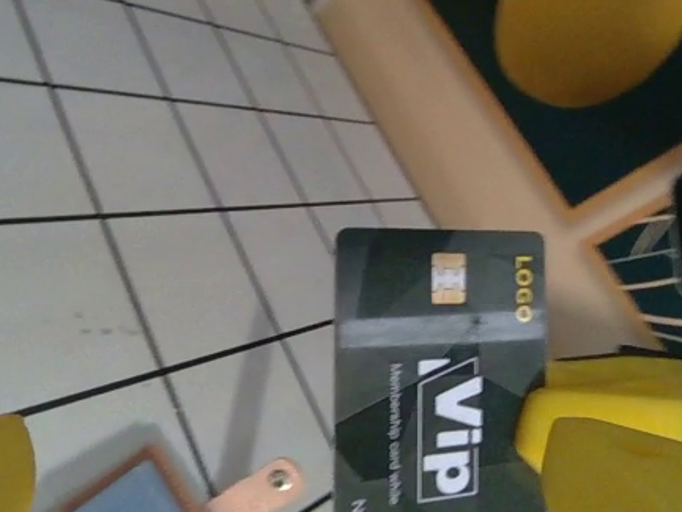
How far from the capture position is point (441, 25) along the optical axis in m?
0.708

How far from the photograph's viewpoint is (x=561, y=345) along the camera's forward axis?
0.668m

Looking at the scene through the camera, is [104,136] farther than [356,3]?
No

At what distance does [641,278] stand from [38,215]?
541 mm

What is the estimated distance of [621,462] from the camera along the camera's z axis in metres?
0.080

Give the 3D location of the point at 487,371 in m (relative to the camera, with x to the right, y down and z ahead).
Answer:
(0.032, 0.025, 0.144)

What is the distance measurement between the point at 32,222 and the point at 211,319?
0.120 metres

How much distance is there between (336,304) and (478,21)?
0.635m

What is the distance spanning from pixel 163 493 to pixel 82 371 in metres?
0.071

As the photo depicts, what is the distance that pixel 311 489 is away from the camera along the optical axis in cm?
37.1

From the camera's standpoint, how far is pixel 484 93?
2.261 feet

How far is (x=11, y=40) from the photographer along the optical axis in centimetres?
37.4

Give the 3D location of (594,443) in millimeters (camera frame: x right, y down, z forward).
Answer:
(33, 24, 86)

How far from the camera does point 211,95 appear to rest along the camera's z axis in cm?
50.3

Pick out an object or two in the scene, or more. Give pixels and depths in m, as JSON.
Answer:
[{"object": "card", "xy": [438, 407], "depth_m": 0.139}]

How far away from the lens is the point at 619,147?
2.045 ft

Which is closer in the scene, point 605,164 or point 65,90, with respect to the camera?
point 65,90

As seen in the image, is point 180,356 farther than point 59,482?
Yes
